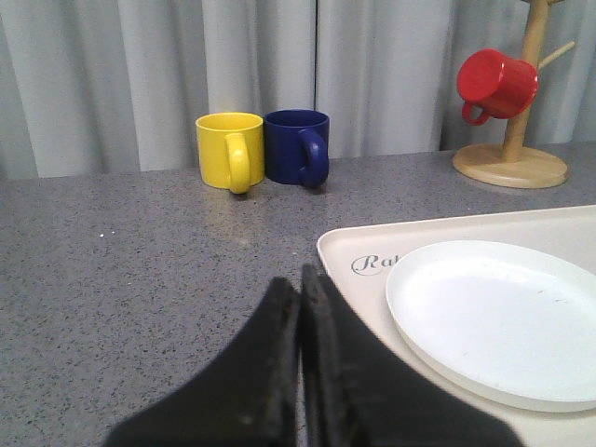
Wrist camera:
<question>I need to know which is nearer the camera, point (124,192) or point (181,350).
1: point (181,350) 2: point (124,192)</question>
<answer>1</answer>
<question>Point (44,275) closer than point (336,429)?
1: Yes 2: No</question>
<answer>2</answer>
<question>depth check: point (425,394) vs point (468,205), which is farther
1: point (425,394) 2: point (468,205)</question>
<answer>2</answer>
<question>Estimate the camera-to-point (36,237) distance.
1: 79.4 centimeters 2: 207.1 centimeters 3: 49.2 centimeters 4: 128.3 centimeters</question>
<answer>3</answer>
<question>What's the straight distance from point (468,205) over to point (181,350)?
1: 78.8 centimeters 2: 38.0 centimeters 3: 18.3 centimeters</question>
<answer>2</answer>
